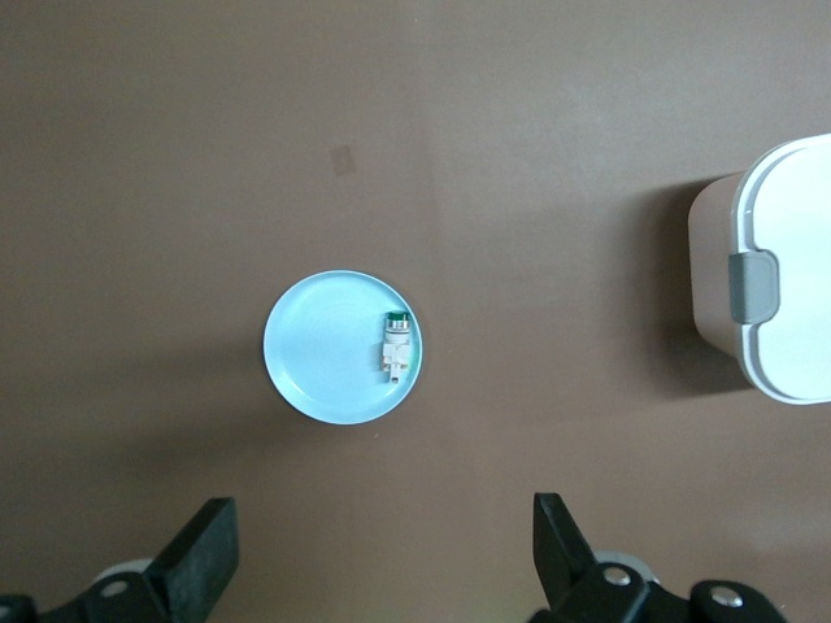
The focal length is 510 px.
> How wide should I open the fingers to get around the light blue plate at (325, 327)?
185 millimeters
